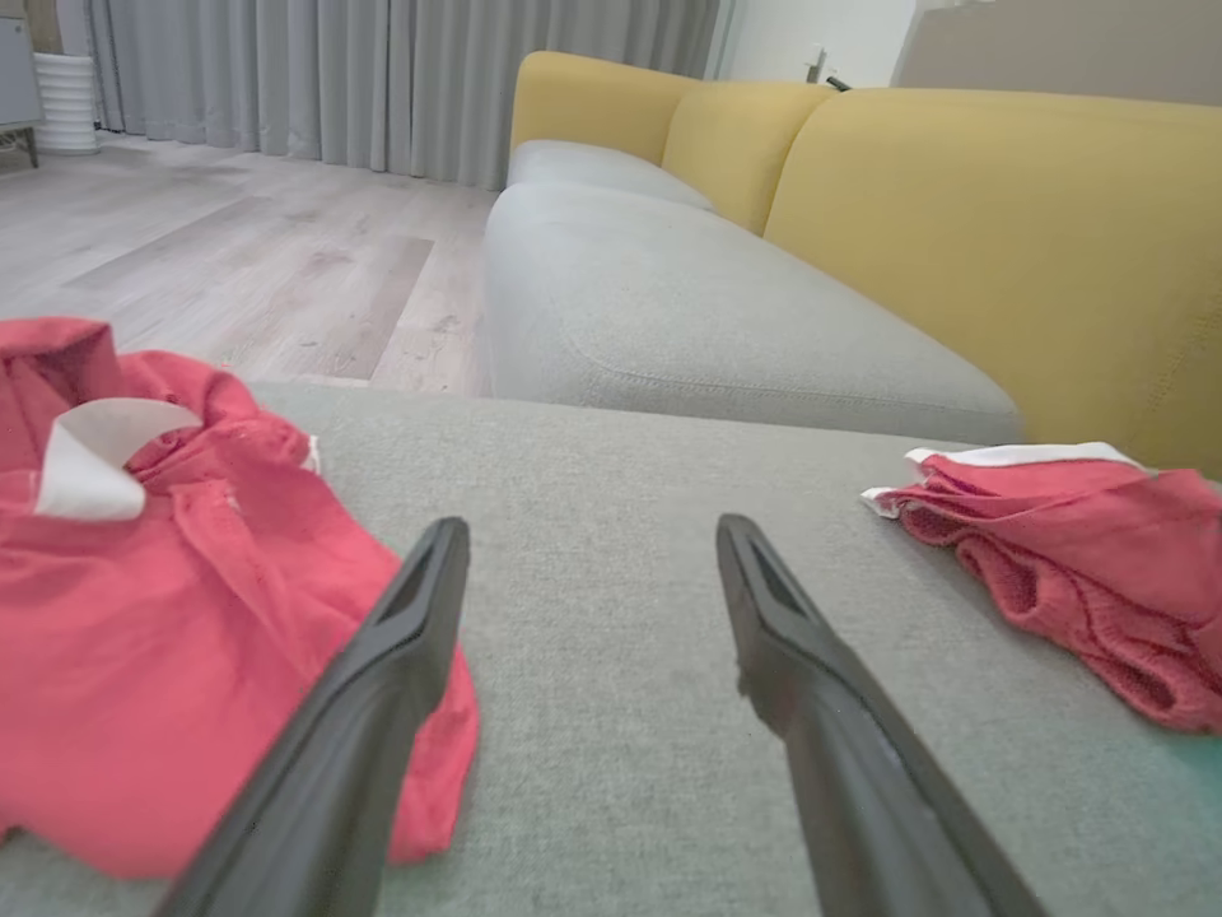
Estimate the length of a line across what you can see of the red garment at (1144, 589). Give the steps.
True size ≈ 8.1 cm
Endpoints: (1091, 667), (1213, 490)
Size in pixels = √((1213 − 1091)² + (667 − 490)²) = 215 px
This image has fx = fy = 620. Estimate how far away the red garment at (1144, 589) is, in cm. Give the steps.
Depth = focal length × true size ÷ size in pixels = 620 × 8.1 ÷ 215 = 23.4 cm
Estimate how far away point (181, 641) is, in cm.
16.3
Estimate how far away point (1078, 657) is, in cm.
24.9
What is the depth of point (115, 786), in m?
0.137
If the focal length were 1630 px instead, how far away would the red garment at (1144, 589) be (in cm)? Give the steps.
Depth = focal length × true size ÷ size in pixels = 1630 × 8.1 ÷ 215 = 61.4 cm
